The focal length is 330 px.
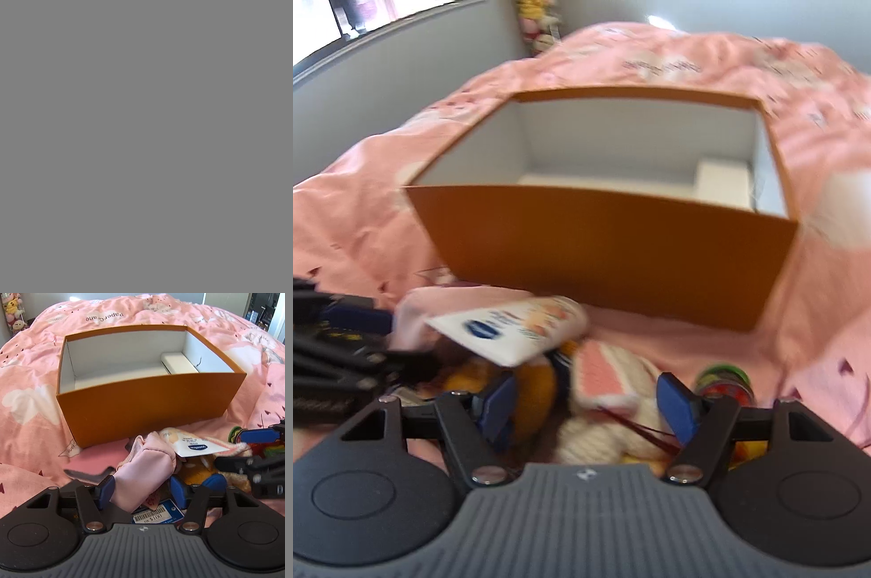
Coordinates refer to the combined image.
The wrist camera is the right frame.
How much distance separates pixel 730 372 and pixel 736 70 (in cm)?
72.1

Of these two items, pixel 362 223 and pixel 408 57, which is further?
pixel 408 57

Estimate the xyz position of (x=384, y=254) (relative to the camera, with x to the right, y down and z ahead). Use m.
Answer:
(-0.218, -0.039, 0.319)

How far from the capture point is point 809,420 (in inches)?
2.59

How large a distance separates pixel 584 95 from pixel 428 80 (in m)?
1.65

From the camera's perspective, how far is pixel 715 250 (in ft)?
0.64

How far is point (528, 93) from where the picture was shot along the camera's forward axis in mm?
360

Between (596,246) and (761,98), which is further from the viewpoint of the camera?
(761,98)

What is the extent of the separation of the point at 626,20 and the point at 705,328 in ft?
7.62

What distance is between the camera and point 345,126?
1.11 metres

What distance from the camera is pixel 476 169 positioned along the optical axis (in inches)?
13.48

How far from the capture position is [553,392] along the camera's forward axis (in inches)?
7.53

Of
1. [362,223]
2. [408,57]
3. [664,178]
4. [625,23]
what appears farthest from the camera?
[408,57]

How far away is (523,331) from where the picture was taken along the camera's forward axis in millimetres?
182

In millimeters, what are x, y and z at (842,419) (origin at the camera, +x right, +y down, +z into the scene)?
(134, 66, 123)

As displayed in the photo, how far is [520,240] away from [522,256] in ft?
0.06

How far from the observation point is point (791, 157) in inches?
13.02
